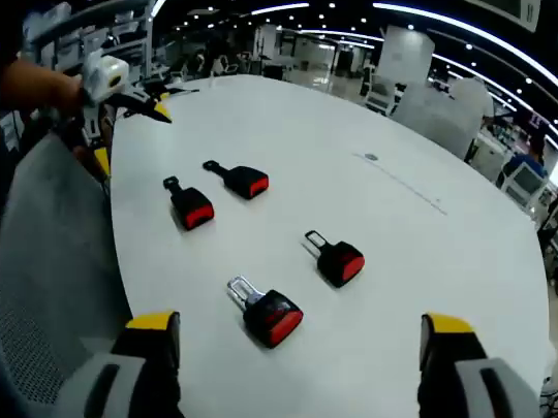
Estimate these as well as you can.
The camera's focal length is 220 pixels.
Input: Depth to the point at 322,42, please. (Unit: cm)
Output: 388.6
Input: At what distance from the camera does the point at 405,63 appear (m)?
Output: 3.431
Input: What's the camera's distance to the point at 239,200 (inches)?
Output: 14.2
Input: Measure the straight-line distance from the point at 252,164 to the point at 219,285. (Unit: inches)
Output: 11.0
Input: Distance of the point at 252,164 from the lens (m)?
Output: 0.453
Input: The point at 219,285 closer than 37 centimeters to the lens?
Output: yes
